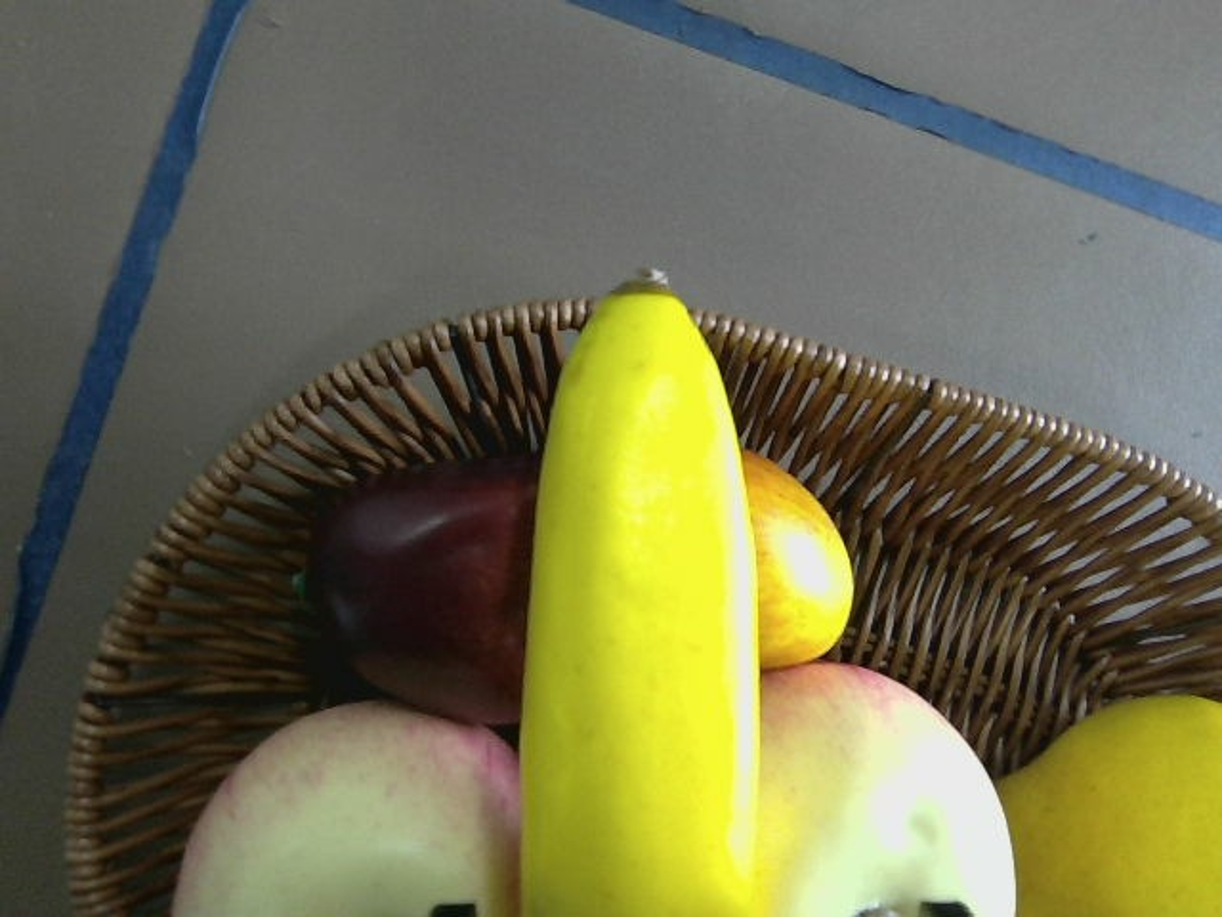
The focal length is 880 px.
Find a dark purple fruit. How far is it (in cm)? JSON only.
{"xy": [430, 591], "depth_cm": 17.7}
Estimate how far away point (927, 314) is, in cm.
24.7
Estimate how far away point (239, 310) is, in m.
0.234
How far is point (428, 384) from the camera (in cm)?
20.5
